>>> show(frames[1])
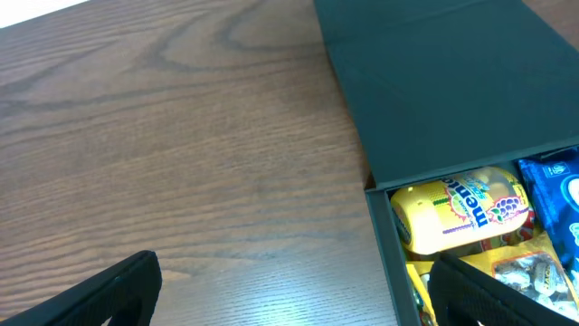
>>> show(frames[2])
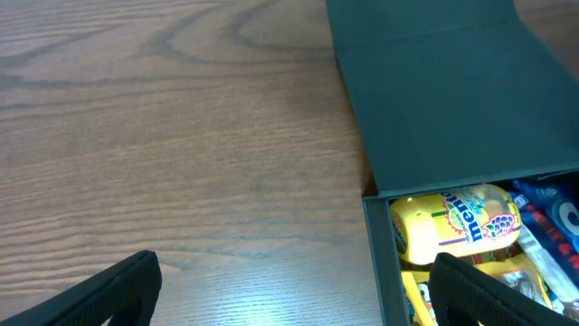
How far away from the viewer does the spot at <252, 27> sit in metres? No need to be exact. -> Maybe 0.33 meters.
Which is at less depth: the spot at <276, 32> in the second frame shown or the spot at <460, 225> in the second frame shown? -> The nearer one is the spot at <460, 225> in the second frame shown.
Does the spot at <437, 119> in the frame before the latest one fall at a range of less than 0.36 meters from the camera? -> Yes
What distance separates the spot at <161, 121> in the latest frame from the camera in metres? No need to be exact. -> That's 0.32 meters.
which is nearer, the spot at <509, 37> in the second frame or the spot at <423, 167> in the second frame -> The spot at <423, 167> in the second frame, I think.
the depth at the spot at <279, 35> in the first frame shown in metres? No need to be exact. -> Close to 0.33 meters.
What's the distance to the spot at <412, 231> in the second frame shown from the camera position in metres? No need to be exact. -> The depth is 0.23 meters.
